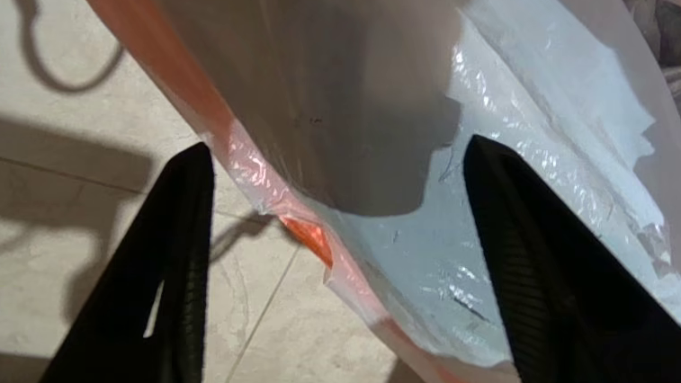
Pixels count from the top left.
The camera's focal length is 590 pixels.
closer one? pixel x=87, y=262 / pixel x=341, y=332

Pixel x=87, y=262 is in front.

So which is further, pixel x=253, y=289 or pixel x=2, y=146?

The farther one is pixel x=253, y=289.

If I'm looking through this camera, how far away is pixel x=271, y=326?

21.9 inches or so.

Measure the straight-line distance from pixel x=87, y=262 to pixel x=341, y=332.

I get 10.1 inches.

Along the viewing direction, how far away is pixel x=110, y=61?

About 15.2 inches from the camera.

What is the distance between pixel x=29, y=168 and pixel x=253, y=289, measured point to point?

Close to 8.5 inches.

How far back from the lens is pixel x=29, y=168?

The camera is 16.0 inches from pixel x=29, y=168.

